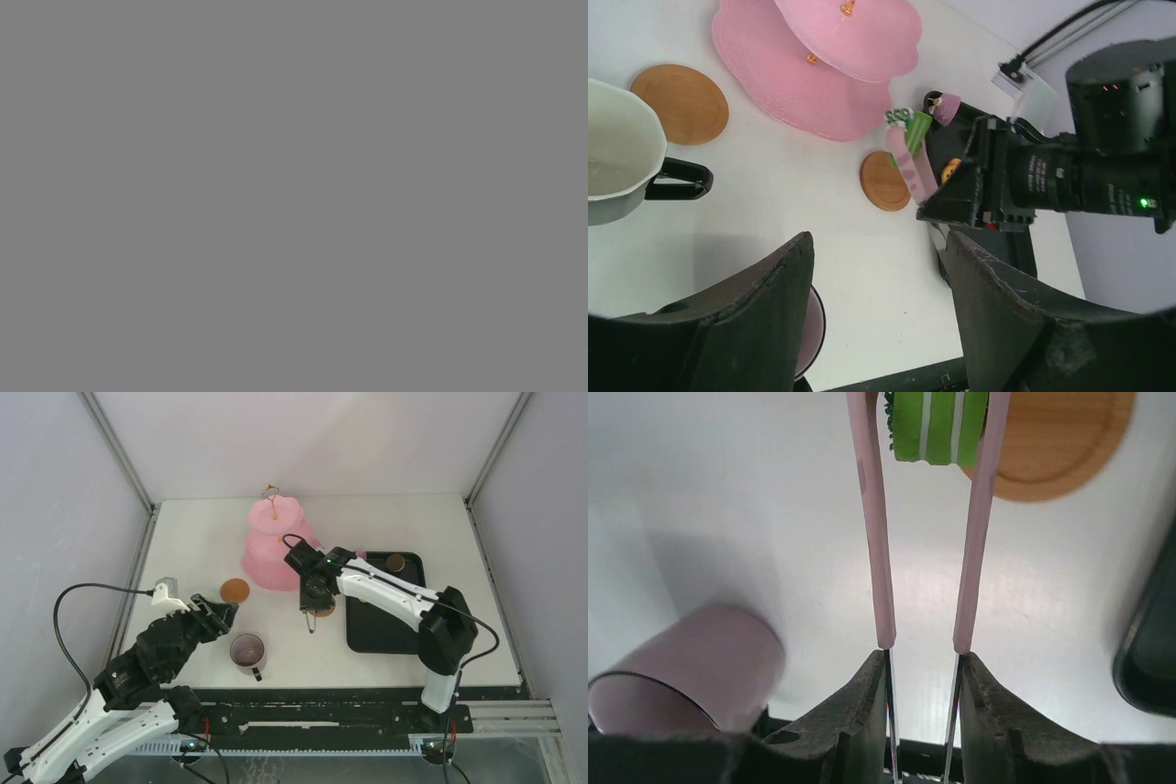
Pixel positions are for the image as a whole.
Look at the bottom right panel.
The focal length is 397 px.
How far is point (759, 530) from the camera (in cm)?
25.2
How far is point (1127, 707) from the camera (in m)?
0.280
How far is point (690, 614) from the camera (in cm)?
28.0
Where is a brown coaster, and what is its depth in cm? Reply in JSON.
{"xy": [1061, 447], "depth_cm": 19.7}
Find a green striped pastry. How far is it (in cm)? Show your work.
Position in the image: (938, 424)
Edges: (890, 430), (982, 430)
Apparent span = 982 - 890 = 92 px
True span: about 2.6 cm
Distance from the camera = focal length * true span / apparent span = 397 * 2.6 / 92 = 11.2 cm
